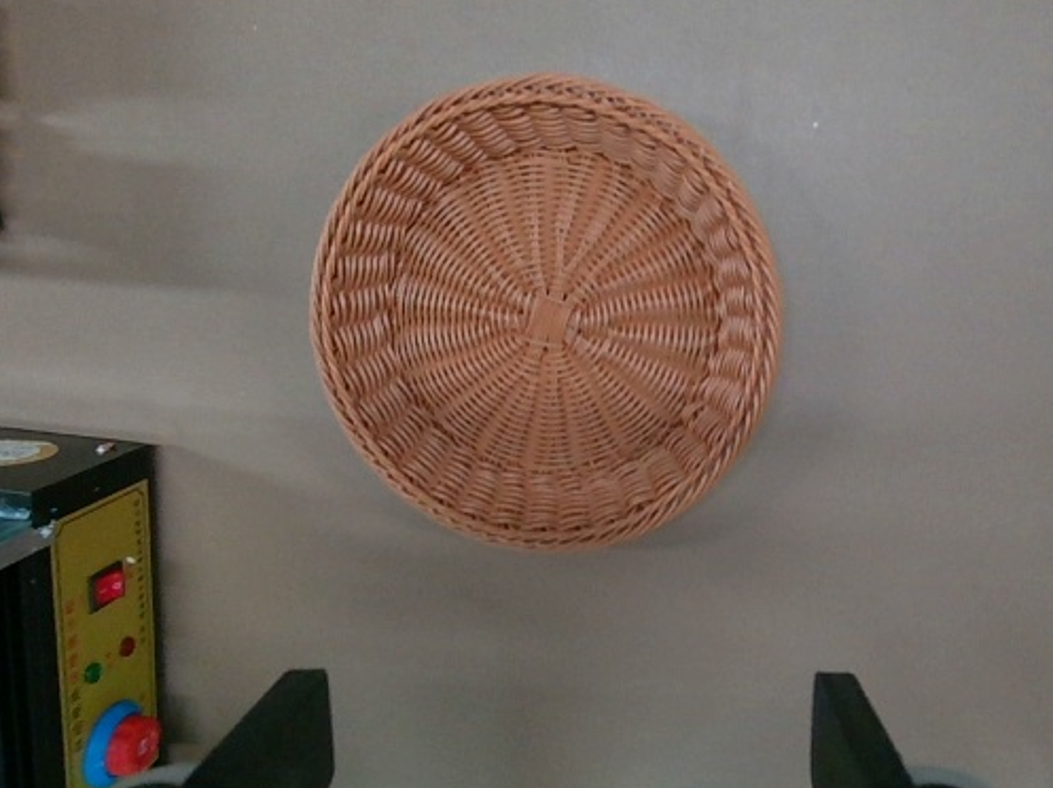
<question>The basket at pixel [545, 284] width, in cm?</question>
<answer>About 28.9 cm.</answer>
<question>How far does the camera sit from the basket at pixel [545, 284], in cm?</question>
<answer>About 54.1 cm.</answer>
